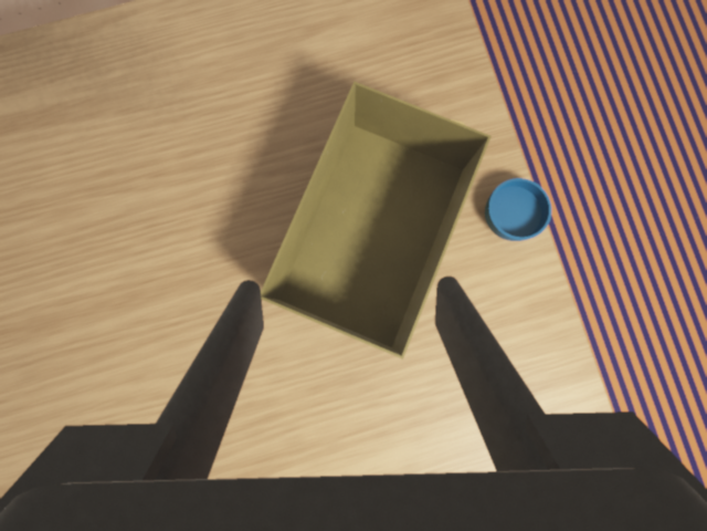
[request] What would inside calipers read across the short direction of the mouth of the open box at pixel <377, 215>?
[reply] 10.7cm
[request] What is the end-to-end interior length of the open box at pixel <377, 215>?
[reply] 17.3cm
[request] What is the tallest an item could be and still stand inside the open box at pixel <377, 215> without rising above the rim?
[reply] 7.0cm
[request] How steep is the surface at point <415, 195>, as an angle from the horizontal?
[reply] 0 deg
